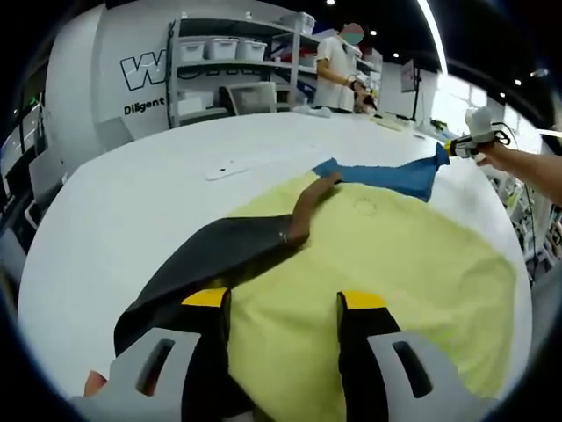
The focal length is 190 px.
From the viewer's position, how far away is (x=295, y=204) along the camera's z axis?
189 mm

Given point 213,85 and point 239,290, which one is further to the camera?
point 213,85

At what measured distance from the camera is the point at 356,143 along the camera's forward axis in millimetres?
479

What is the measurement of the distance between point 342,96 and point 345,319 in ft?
4.905

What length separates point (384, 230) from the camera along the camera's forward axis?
18.0 cm

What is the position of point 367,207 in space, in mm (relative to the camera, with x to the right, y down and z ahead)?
(101, -3, 213)

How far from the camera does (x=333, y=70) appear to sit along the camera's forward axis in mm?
1048

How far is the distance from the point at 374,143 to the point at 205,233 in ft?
1.849

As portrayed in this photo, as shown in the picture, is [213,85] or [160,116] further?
[213,85]

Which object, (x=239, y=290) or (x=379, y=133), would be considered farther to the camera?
(x=379, y=133)

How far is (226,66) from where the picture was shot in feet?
5.588

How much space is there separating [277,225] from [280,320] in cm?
8.1

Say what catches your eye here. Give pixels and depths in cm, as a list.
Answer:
- yellow garment (386,264): 14.3 cm
- white worktop (158,202): 20.6 cm

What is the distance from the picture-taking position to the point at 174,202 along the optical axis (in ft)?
0.680

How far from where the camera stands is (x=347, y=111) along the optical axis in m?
1.264

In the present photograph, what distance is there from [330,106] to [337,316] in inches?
56.98

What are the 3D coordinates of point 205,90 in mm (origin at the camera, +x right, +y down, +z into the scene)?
(-1022, -1551, 1884)

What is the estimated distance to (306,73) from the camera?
2668mm
